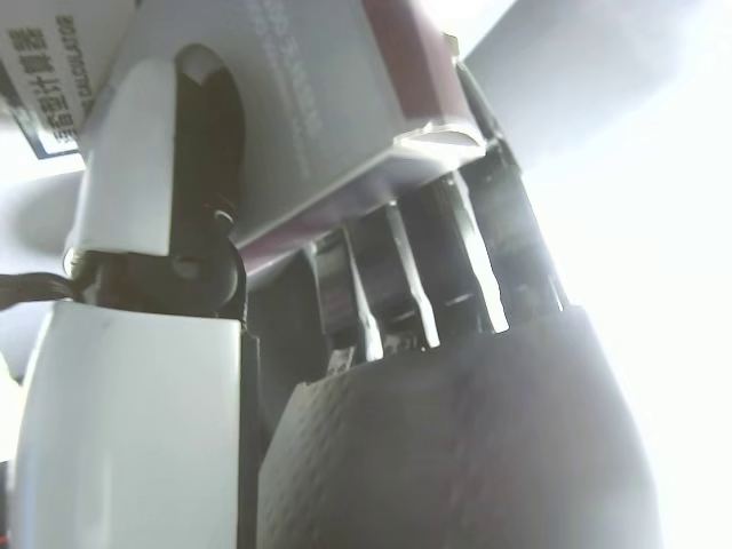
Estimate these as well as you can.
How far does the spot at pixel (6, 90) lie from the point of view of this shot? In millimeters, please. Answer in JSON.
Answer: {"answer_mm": 105}
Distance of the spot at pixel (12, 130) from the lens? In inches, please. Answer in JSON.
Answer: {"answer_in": 4.6}
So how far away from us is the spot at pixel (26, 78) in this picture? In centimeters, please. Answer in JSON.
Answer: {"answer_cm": 10.5}
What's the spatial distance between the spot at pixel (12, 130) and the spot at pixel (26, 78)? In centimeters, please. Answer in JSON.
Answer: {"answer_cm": 2.3}
